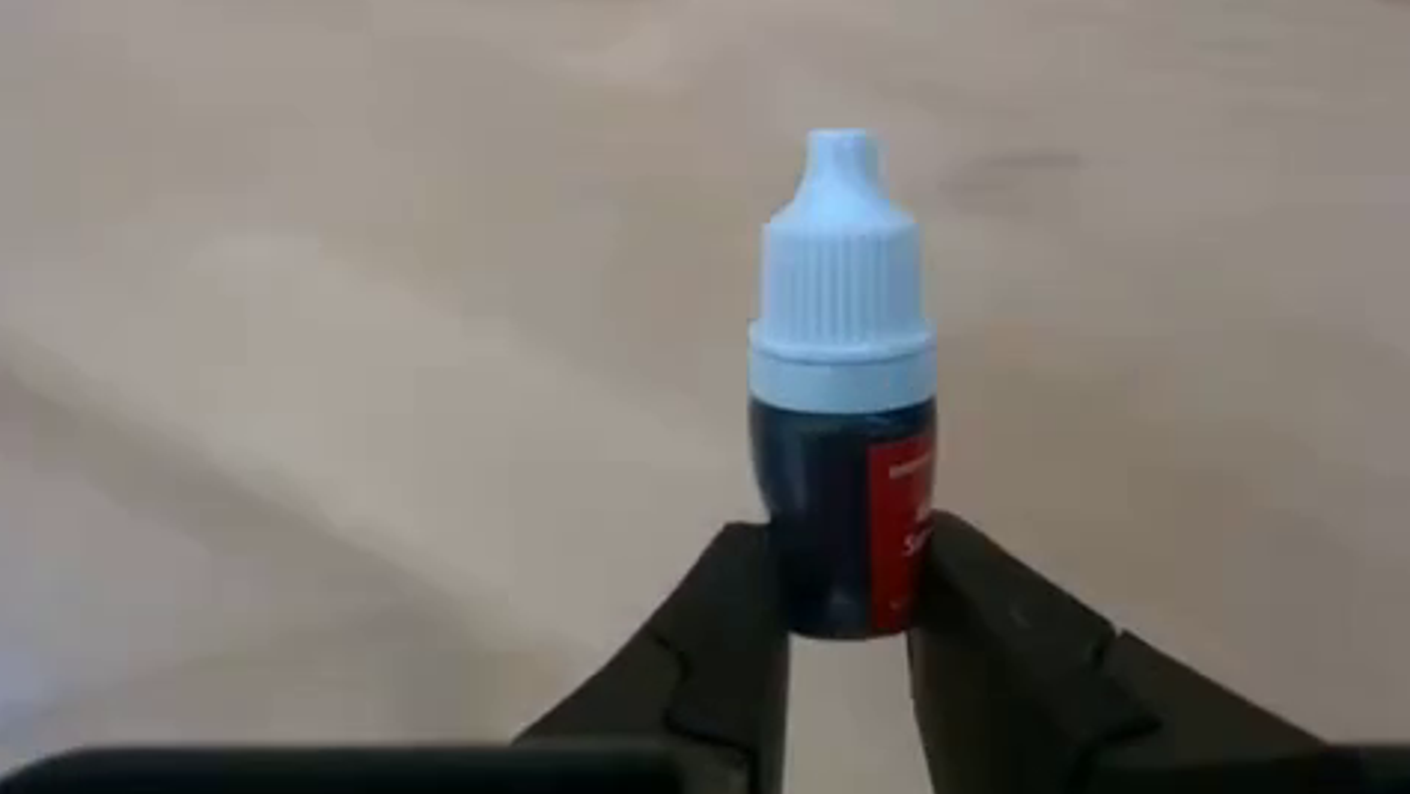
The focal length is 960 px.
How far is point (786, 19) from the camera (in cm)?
17.1
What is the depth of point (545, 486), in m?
0.18
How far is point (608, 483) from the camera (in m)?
0.17
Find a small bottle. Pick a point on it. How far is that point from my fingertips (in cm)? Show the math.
Where the fingertips would meet: pixel (843, 545), depth: about 10.9 cm
Small bottle: pixel (843, 373), depth: about 9.1 cm
Forward = object depth - fingertip depth = 9.1 - 10.9 = -1.8 cm
Right of the fingertips: about -0.2 cm
Down from the fingertips: about -1.9 cm
Straight-line distance = sqrt(forward^2 + right^2 + down^2) = sqrt((-1.8)^2 + (-0.2)^2 + (-1.9)^2) = 2.6 cm
